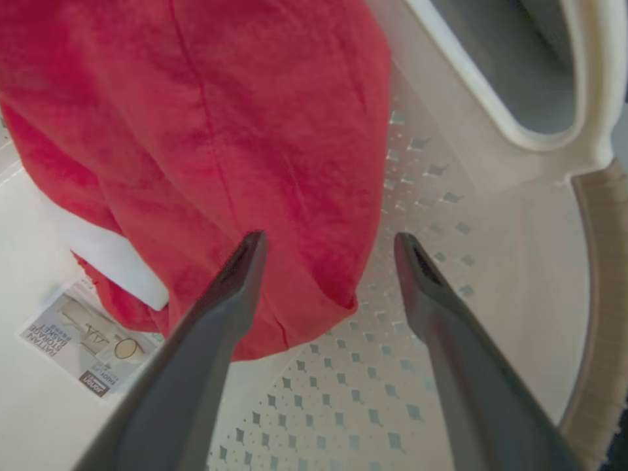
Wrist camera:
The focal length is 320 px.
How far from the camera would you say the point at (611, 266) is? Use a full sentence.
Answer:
From the lens, the point at (611, 266) is about 3.5 inches away.
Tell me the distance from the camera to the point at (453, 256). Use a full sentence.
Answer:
The camera's distance to the point at (453, 256) comes out to 5.4 inches.
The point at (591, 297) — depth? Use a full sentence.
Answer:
Relative to the camera, the point at (591, 297) sits at a depth of 3.8 inches.
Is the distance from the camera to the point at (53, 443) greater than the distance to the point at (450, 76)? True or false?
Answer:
True
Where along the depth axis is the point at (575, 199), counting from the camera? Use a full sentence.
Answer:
The camera's distance to the point at (575, 199) comes out to 3.6 inches.
